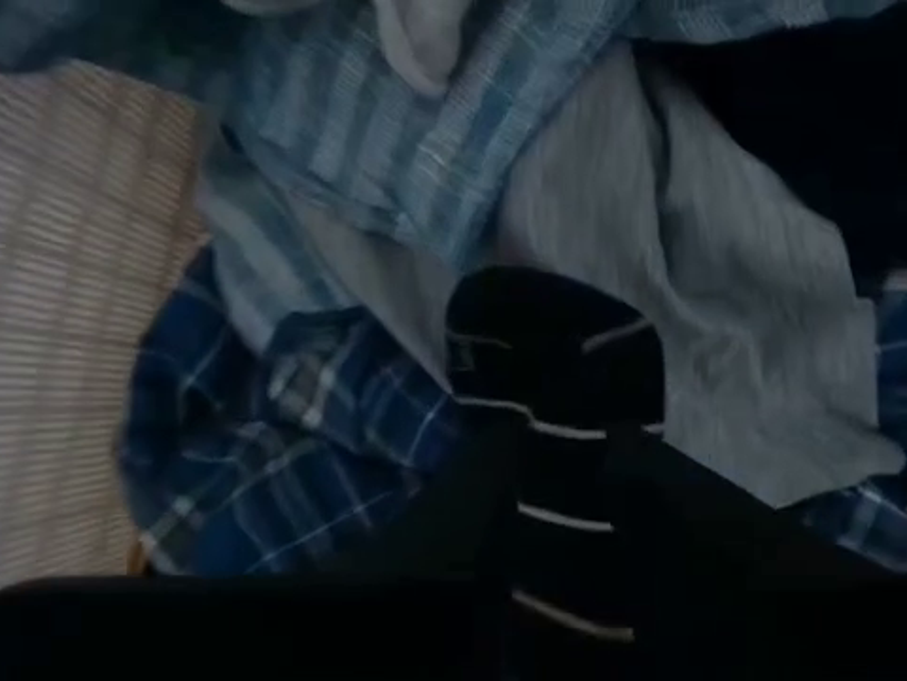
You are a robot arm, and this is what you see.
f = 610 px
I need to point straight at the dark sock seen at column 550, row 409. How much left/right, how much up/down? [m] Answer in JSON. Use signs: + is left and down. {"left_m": 0.002, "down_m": -0.004}
